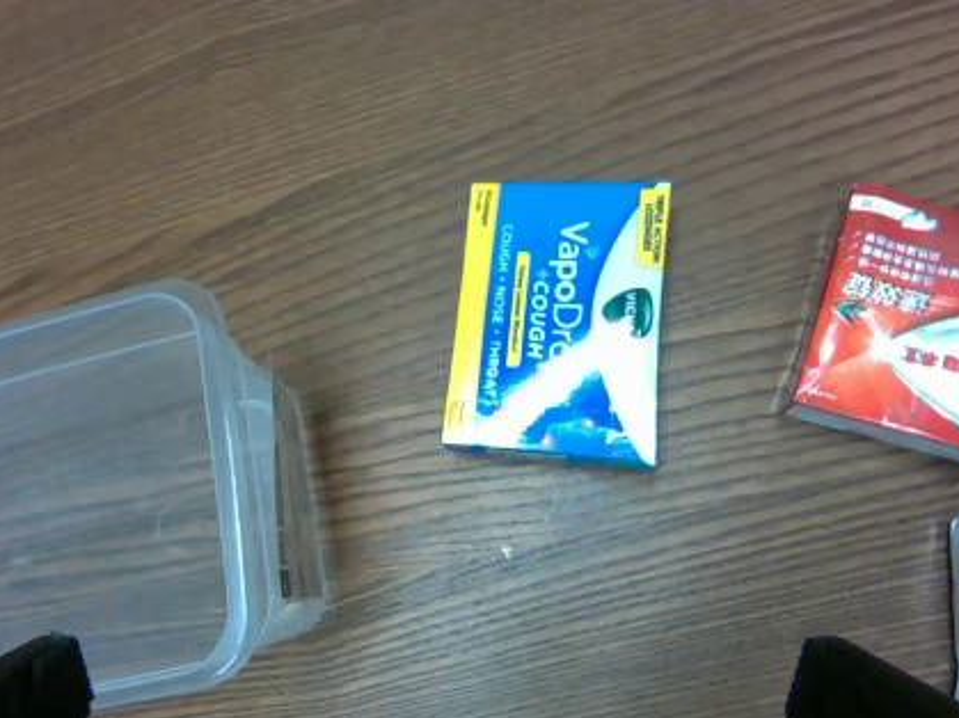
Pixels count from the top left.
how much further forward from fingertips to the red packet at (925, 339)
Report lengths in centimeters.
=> 17.4
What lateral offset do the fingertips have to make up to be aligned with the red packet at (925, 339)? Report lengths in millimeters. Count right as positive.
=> +173
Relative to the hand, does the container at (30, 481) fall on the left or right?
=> left
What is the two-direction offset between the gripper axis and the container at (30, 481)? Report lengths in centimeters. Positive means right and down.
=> -19.5, +11.1
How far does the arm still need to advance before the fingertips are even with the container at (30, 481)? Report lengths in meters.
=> 0.240
